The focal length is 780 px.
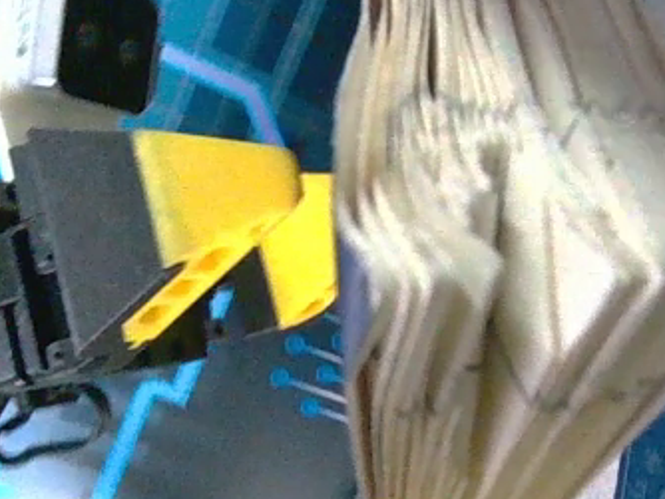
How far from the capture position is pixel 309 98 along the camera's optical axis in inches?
26.53

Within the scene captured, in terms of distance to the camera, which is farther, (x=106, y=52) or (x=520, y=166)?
(x=106, y=52)

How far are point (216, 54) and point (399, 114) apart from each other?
0.618m

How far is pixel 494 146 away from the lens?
60mm

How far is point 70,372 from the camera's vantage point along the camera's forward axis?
0.694 feet

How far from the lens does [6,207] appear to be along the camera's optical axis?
0.232 meters

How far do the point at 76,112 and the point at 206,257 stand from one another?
90 mm

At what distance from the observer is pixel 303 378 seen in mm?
742

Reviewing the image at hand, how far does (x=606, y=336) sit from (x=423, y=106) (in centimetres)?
2.4

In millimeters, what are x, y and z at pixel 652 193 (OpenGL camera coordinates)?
(23, 4, -55)

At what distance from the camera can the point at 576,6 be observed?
0.065 m

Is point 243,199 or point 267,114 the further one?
point 267,114

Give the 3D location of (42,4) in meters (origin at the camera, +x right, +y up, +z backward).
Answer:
(-0.087, 0.074, -0.252)

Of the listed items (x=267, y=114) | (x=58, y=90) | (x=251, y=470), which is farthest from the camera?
(x=251, y=470)

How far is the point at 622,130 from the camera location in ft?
0.192

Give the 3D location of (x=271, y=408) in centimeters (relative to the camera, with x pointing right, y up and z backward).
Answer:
(-5.6, -15.2, -74.6)

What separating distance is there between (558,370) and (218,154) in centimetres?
15.3

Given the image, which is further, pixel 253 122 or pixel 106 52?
pixel 253 122

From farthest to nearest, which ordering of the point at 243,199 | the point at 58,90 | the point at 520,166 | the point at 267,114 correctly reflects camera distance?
1. the point at 267,114
2. the point at 58,90
3. the point at 243,199
4. the point at 520,166

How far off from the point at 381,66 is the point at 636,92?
21 mm

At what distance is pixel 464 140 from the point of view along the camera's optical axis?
6.1cm

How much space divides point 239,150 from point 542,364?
0.503ft

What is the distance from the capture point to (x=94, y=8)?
0.258 m
